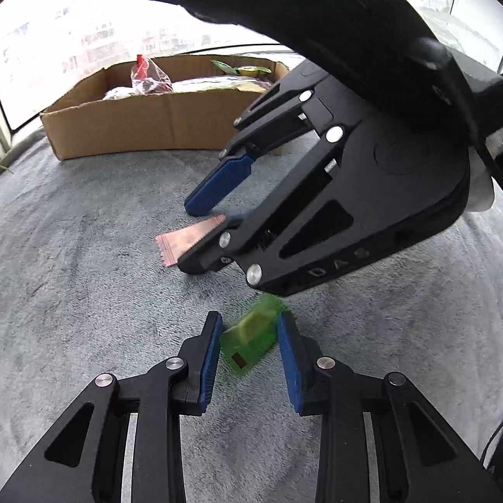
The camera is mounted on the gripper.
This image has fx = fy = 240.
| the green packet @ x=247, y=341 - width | 2.2 centimetres |
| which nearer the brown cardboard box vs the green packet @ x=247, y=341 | the green packet |
